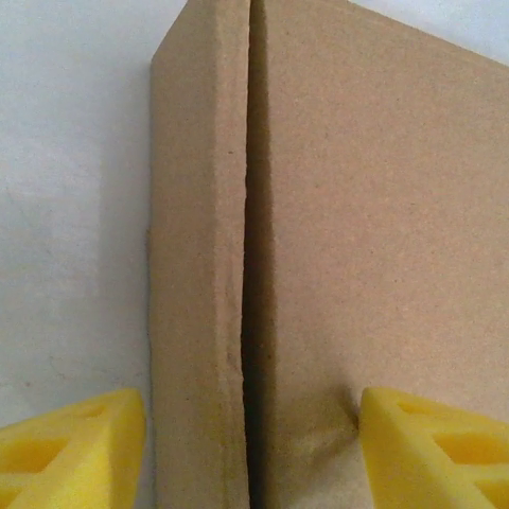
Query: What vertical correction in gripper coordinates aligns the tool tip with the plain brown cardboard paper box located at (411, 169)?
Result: 4.4 cm up
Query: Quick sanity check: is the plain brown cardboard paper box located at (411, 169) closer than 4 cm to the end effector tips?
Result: No
